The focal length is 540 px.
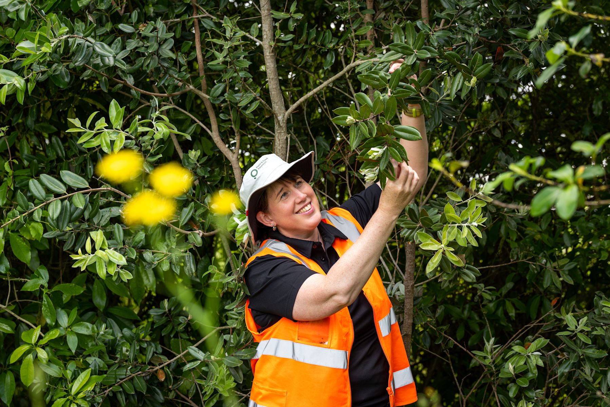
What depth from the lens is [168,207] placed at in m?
2.29

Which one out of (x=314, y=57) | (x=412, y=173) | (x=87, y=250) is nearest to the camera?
(x=412, y=173)

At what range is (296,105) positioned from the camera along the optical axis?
7.69ft

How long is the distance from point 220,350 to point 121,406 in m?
0.67

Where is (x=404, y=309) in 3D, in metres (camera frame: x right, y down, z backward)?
(0.44, 0.47, -2.40)

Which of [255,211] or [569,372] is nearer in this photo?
[255,211]

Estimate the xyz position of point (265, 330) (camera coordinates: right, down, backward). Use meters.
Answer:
(-0.14, 0.43, -1.85)

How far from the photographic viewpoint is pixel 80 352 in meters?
2.56

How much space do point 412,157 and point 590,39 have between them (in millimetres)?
675

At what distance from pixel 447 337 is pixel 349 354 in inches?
35.4

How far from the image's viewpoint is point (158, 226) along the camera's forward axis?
7.42ft

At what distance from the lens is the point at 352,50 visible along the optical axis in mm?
2604

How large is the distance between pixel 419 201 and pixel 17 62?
1.85 meters

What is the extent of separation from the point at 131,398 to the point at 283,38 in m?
1.74

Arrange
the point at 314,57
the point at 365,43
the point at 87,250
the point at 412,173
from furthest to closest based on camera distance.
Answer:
1. the point at 314,57
2. the point at 365,43
3. the point at 87,250
4. the point at 412,173

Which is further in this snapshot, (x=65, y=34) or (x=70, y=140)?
(x=70, y=140)

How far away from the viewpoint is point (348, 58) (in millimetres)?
2875

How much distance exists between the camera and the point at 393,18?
95.5 inches

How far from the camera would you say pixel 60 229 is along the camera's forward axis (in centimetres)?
212

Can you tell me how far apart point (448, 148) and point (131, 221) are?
1765 mm

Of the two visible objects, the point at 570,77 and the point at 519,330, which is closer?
the point at 519,330

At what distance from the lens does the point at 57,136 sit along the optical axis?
2920 mm

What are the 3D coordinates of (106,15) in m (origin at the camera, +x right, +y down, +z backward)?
(-0.88, -0.84, -2.41)
